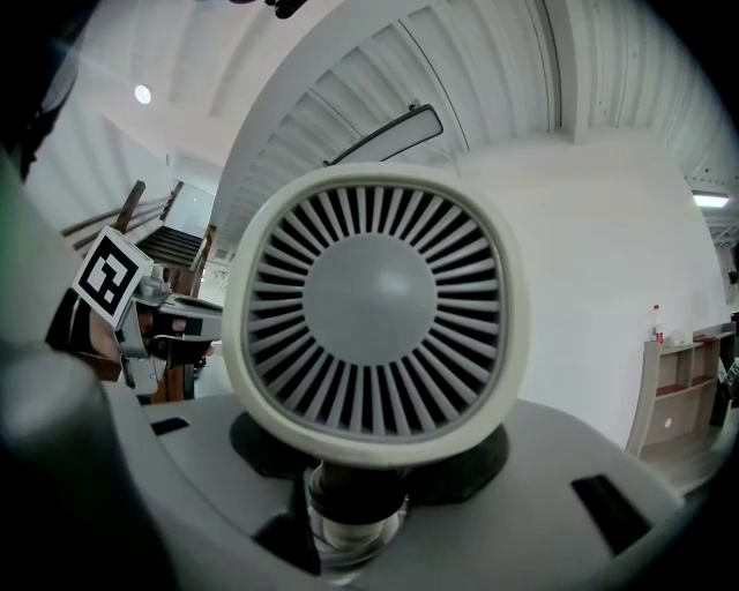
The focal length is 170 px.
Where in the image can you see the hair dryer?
(375,303)

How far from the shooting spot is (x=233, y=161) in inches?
44.90

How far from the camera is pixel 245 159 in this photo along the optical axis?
1158mm

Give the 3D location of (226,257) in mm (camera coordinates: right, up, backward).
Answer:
(-3104, 717, -3071)

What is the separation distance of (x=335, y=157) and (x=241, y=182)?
3.601 ft

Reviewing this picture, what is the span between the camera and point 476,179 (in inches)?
38.90

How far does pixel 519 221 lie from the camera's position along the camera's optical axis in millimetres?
786

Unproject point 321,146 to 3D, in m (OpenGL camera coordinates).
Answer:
(-0.411, 1.181, -1.146)

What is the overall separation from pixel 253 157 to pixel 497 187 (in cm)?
196.0

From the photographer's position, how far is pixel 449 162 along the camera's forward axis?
3.754 feet

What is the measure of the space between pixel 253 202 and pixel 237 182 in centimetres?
34.9

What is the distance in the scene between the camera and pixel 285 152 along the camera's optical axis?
1172 mm

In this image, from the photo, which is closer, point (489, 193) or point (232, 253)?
point (489, 193)

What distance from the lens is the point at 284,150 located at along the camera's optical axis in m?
1.147

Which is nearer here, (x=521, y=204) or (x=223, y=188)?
(x=521, y=204)

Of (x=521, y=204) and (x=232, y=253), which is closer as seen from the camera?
(x=521, y=204)

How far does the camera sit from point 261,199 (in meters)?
1.718

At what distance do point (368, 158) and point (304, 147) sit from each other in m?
0.649
